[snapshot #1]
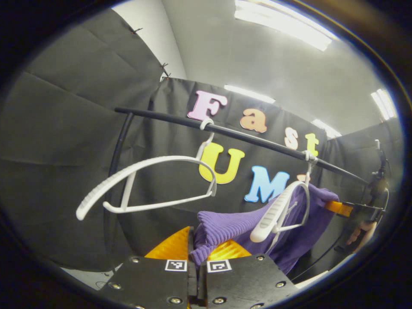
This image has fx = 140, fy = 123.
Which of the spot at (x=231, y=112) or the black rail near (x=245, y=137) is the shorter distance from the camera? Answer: the black rail near (x=245, y=137)
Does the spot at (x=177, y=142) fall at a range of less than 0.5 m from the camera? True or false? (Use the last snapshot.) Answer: false
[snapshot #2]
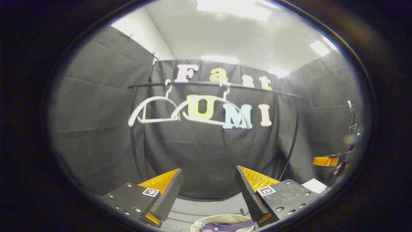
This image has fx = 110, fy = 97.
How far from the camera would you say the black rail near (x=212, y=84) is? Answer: Close to 0.443 m.
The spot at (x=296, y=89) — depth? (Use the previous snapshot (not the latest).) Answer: Somewhere near 2.128 m.
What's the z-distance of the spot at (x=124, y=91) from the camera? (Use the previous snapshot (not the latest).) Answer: Maybe 0.720 m.
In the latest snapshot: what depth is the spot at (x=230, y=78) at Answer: Roughly 1.248 m from the viewpoint.
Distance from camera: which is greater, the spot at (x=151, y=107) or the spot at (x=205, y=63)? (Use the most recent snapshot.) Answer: The spot at (x=205, y=63) is further.
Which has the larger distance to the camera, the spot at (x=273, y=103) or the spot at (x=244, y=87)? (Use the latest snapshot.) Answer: The spot at (x=273, y=103).
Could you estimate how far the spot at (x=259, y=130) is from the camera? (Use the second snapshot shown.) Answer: Estimated at 1.121 m.
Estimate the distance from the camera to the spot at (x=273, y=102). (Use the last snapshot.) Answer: About 1.204 m from the camera.
